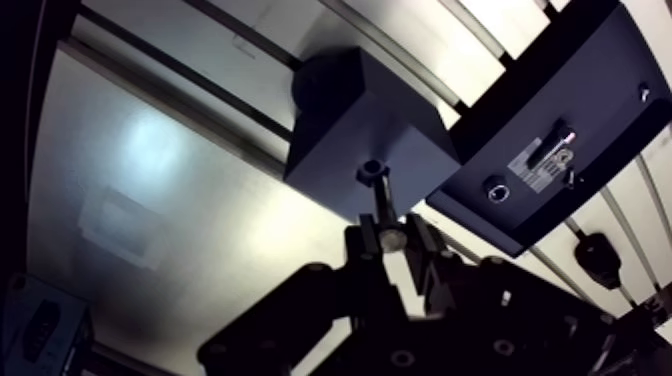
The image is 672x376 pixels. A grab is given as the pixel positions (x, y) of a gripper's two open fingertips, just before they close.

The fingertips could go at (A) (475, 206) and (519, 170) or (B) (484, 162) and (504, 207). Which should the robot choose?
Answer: B

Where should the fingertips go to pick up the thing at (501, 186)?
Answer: [[472, 172], [515, 199]]

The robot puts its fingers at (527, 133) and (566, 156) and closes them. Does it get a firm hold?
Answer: Yes

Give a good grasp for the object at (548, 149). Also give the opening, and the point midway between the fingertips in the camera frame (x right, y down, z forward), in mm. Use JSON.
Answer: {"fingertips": [[537, 138], [557, 153]], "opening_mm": 29, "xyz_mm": [180, -36, 265]}

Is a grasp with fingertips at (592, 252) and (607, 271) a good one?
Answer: No

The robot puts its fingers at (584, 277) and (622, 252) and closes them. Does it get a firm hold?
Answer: Yes

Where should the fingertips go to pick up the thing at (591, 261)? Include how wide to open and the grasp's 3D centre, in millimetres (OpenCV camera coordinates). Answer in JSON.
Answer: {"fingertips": [[579, 276], [621, 246]], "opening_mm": 64, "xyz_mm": [329, 83, 360]}

